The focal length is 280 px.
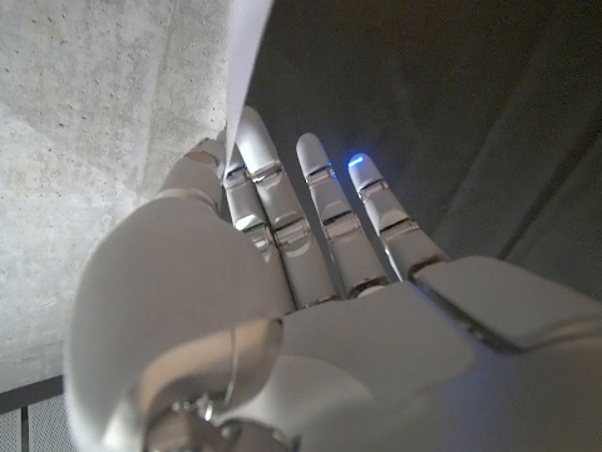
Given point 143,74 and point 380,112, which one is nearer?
point 380,112

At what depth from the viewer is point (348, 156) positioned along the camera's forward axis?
1.687ft

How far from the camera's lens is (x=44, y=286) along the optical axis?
735mm

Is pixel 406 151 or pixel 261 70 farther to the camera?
pixel 261 70

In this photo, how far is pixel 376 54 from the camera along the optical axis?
1.591ft

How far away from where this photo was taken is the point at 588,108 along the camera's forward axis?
32.4 cm

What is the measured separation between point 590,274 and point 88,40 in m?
0.945

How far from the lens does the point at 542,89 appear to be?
34.8 centimetres

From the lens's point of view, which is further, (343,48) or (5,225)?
(5,225)

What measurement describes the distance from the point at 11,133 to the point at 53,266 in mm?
348

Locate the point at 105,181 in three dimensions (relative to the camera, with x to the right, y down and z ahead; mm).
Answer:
(-559, -117, 736)

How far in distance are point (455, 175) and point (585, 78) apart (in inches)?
5.25

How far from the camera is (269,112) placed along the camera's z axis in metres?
0.665

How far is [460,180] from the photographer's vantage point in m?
0.394

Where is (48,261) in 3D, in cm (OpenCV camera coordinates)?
(-73.7, 9.5, 72.0)

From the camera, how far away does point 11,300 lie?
69.8cm

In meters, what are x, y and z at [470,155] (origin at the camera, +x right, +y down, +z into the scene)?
(0.213, -0.082, 0.389)

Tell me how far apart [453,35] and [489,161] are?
0.547 feet

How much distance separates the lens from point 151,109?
2.423 ft

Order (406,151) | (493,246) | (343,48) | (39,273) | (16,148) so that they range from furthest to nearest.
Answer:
(39,273) > (16,148) > (343,48) > (406,151) > (493,246)

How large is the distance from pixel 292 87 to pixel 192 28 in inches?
13.94

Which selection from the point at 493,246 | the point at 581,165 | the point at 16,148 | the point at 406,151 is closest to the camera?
the point at 581,165

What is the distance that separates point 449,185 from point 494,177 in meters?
0.048
